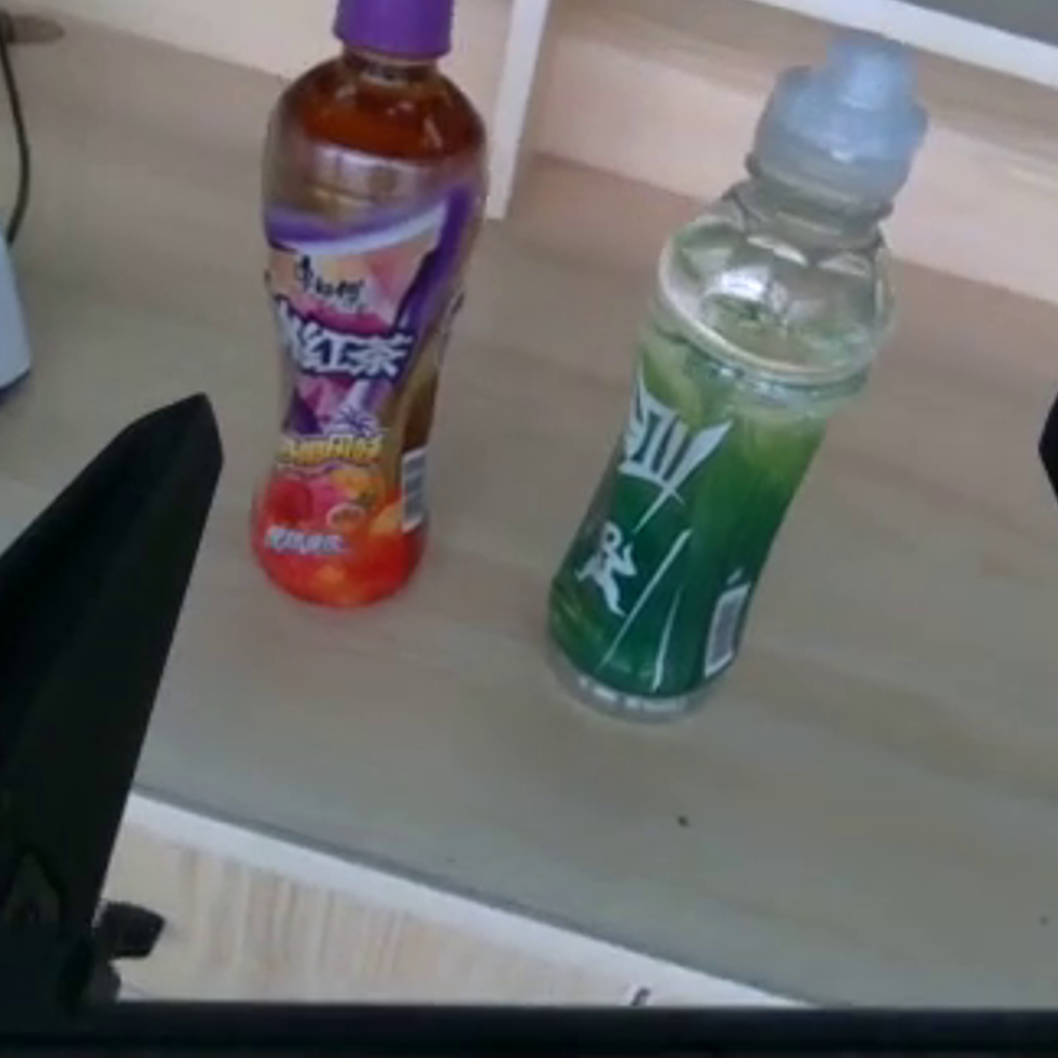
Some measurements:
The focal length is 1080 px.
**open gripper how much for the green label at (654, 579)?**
roughly 6 centimetres

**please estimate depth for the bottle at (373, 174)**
roughly 28 centimetres

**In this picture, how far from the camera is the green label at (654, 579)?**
roughly 34 centimetres

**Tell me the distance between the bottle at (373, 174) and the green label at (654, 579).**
roughly 15 centimetres

